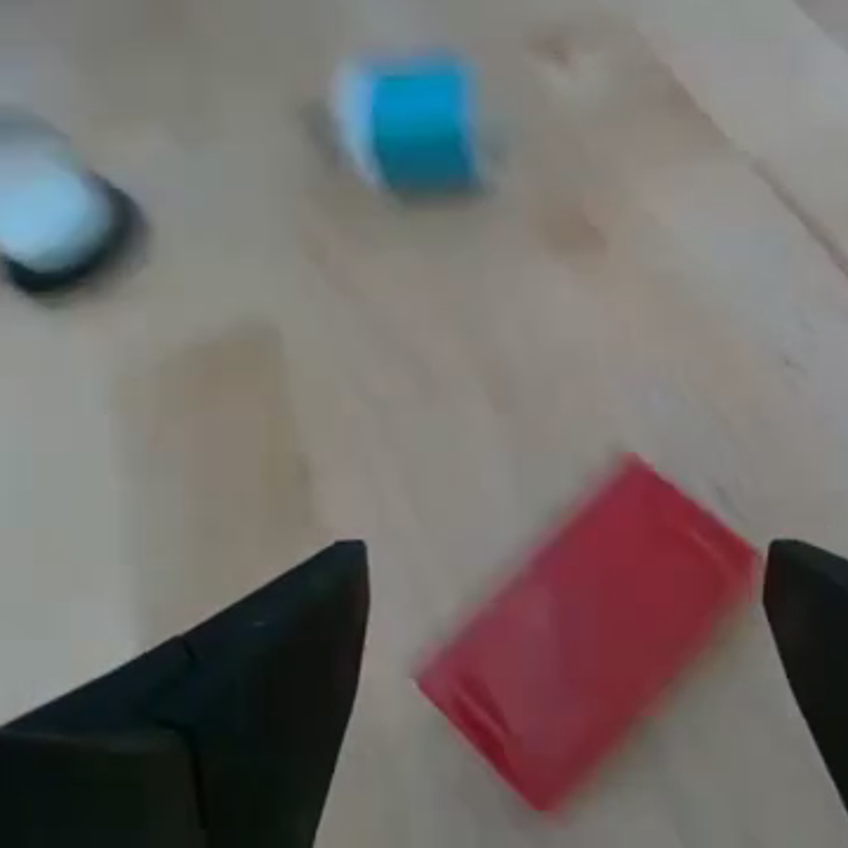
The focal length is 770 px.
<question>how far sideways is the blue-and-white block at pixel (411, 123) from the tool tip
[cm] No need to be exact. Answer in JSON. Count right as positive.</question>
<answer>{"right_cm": -3}</answer>
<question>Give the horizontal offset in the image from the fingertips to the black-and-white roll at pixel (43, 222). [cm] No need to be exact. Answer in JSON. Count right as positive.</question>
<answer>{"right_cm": -14}</answer>
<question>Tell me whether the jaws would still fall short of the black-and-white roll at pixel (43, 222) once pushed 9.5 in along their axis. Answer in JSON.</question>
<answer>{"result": false}</answer>
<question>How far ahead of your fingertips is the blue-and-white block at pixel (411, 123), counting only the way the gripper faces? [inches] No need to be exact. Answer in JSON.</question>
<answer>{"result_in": 5}</answer>
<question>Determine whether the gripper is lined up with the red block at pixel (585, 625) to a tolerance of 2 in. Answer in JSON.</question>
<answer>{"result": true}</answer>
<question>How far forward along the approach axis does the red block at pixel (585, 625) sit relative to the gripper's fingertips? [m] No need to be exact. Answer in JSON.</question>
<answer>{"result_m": 0.02}</answer>
